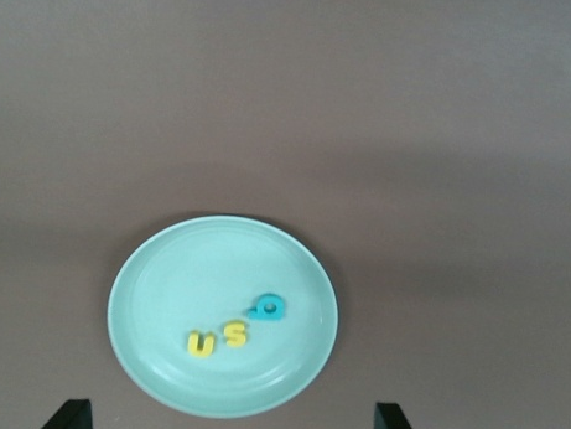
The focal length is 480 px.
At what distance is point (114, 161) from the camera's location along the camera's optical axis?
0.388 m

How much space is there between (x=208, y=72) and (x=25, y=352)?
1.014 feet

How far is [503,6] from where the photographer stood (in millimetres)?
374

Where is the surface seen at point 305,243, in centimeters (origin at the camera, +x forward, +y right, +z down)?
(42.0, 1.7, 2.6)

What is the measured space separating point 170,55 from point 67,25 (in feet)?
0.256

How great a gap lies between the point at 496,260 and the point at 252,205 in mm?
226

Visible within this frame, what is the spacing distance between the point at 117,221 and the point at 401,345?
0.940 ft

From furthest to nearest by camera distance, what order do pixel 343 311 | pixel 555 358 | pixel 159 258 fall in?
pixel 555 358
pixel 343 311
pixel 159 258

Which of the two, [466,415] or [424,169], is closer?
[424,169]

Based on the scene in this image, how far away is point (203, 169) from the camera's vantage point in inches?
15.55

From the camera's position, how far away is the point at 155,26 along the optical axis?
0.361 meters

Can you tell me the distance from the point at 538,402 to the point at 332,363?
0.221 metres

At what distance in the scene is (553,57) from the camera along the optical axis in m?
0.388

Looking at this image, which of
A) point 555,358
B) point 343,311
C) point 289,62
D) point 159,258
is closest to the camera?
point 289,62

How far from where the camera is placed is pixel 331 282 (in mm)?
432

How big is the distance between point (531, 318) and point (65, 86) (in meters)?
0.459

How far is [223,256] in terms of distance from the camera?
1.352ft

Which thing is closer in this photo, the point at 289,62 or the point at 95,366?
the point at 289,62

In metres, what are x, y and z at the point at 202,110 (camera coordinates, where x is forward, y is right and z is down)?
(0.382, -0.066, -0.081)

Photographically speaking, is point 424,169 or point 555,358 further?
point 555,358

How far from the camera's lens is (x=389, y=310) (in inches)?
17.49

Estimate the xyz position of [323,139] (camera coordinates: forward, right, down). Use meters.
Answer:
(0.395, 0.031, -0.060)

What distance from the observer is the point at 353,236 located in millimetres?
421
